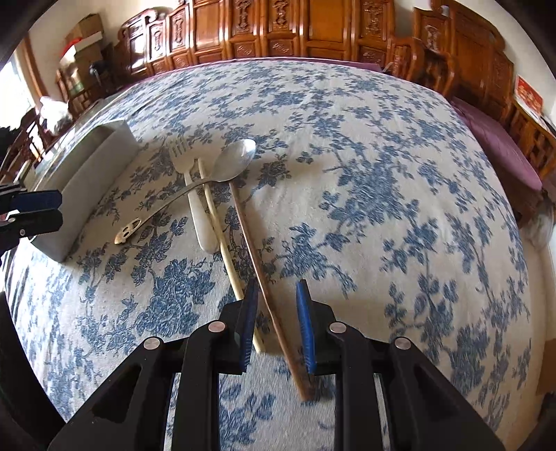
I'm trying to figure out how much farther back the spot at pixel (349, 66) is than the spot at pixel (434, 149). Any idea (cm)? Leave out the unit.
Answer: 51.0
Determine whether the spot at pixel (285, 330) is located at a distance greater than 20cm from the camera.
Answer: No.
Please tell me the depth of the spot at pixel (112, 175) as seen from the camera. [cm] Leave out the unit.
Answer: 21.0
Report the depth difference of the spot at pixel (383, 68) with respect to the spot at pixel (303, 73). [cm] Leave out the unit.
Answer: 34.9
Not the pixel distance, the real one: how far is the spot at pixel (434, 149) from the spot at pixel (303, 73) (cm)? Leave out the unit.
Answer: 31.5
Find the distance between the spot at pixel (289, 129) and the camera. [cm] Leave out the unit.
Answer: 23.3
